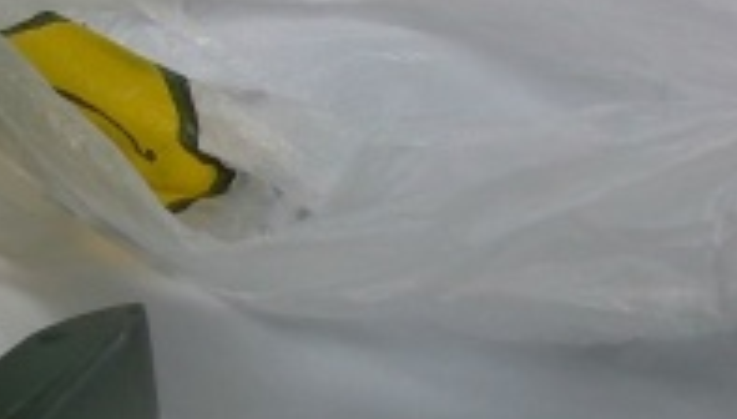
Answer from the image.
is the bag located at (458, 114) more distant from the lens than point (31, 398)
yes
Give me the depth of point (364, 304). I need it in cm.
18.9 cm
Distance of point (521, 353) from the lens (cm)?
18.5 cm
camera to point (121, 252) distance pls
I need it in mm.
236 mm
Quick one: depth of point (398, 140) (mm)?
240 mm
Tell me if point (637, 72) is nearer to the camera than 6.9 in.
no
